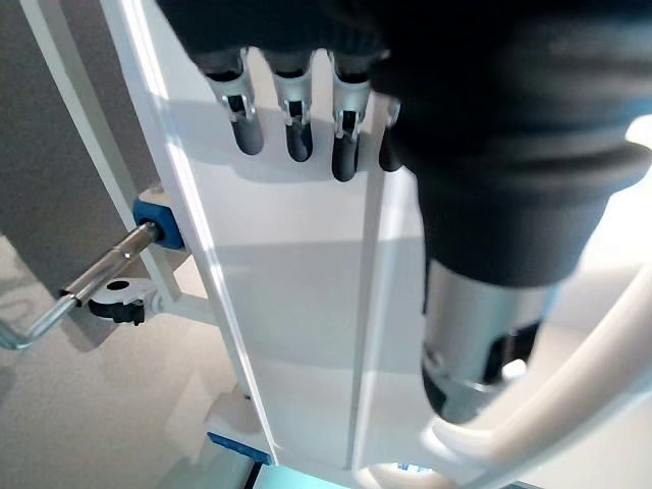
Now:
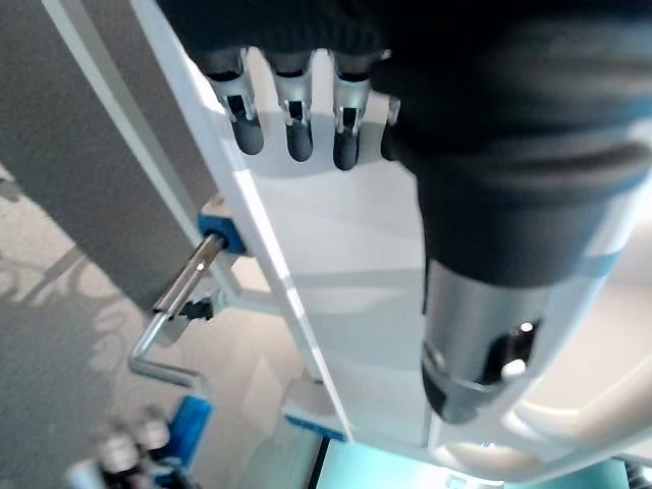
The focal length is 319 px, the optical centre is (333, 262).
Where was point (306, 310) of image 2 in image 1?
[237, 310]
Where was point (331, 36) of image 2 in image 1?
on the gripper
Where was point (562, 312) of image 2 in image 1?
hidden
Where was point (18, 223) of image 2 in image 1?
out of view
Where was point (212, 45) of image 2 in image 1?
on the gripper
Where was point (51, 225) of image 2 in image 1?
out of view
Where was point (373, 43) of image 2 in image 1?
on the gripper
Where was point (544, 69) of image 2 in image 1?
on the gripper
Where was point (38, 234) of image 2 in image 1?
out of view
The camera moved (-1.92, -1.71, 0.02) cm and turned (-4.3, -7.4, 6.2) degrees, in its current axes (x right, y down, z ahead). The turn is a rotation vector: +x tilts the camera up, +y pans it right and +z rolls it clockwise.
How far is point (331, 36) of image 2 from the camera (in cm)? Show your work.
In image 1: it moves with the camera, so can't triangulate
Depth: about 6.5 cm
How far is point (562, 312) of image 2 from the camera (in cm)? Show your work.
In image 1: hidden, so can't triangulate
Depth: about 19.4 cm
